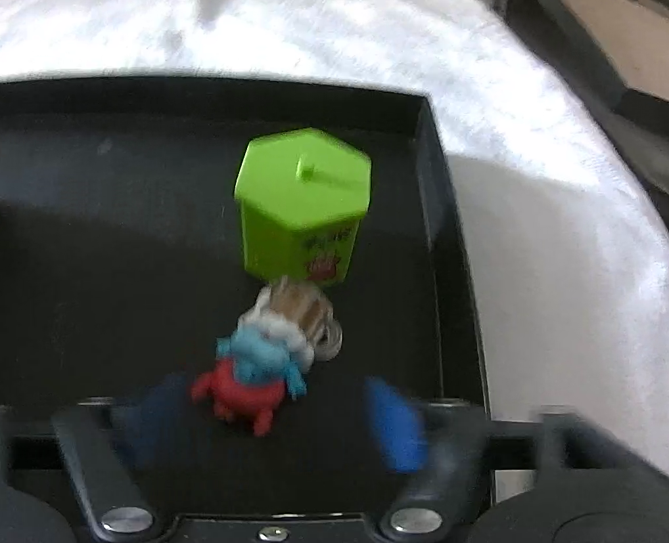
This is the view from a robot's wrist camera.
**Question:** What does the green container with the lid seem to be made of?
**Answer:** It seems to be made of plastic.

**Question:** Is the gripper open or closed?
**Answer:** The gripper is open, with a wide gap between its fingers.

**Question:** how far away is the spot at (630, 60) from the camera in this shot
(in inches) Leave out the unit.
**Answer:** 17.3

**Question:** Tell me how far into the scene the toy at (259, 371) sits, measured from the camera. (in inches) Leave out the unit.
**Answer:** 6.0

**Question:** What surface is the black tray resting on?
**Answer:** It is resting on a pale, shiny, silvery-white covering.

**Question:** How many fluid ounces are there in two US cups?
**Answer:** There are 16 US fluid ounces in two US cups.

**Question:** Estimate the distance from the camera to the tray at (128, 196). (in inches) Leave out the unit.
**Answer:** 8.7

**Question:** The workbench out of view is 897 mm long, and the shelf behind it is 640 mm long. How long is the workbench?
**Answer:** The workbench is 897 mm long.

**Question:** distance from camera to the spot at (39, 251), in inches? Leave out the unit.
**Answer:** 7.6

